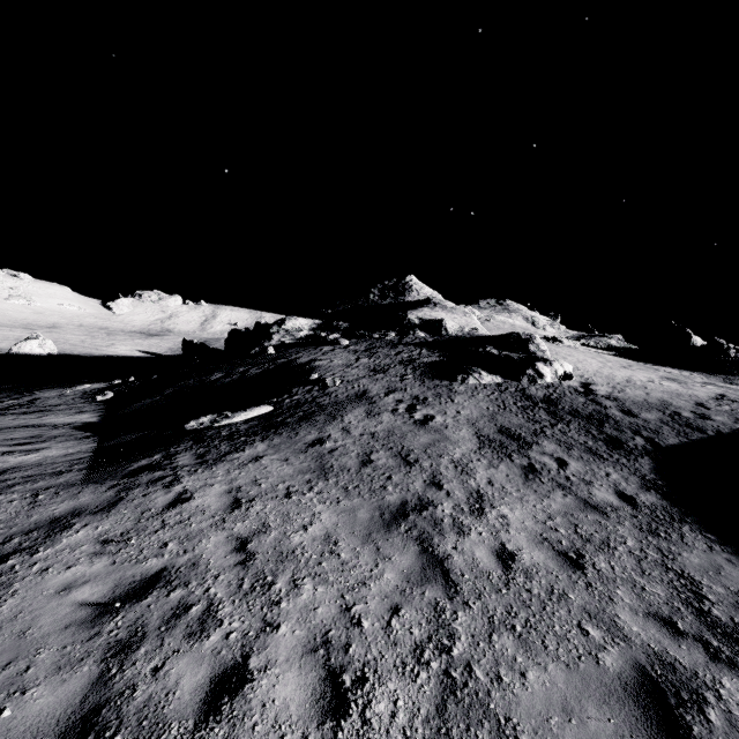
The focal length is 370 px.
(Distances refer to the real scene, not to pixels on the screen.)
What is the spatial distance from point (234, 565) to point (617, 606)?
17.0 ft

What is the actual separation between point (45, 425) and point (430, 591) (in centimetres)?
1550

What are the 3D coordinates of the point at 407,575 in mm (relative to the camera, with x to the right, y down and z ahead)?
(535, 2937, 5266)

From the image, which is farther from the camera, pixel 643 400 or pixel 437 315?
pixel 437 315

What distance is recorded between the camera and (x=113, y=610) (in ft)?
14.3

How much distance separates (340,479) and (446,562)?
3.27 meters

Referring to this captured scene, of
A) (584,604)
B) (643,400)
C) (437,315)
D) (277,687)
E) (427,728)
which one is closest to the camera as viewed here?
(427,728)

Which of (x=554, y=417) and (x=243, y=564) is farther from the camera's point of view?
(x=554, y=417)

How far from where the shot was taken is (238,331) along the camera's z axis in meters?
36.0

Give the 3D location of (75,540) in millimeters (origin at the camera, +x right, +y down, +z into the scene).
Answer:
(-4464, 2605, 5613)

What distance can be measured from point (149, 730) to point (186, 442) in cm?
784

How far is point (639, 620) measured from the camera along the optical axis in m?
4.61

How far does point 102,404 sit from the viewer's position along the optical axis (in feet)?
59.9

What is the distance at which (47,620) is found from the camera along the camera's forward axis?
4.18 metres

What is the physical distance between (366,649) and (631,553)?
4.74m

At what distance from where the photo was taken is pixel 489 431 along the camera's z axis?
39.3 ft

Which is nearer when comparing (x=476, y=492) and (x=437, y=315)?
(x=476, y=492)

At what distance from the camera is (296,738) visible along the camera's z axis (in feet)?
10.4

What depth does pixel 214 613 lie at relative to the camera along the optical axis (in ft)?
14.5

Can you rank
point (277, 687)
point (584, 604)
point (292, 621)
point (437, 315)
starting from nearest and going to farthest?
point (277, 687)
point (292, 621)
point (584, 604)
point (437, 315)

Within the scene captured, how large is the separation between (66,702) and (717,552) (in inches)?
354

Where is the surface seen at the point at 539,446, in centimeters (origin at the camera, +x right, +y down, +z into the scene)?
(500, 226, 1085)

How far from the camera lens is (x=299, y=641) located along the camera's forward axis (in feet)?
13.4
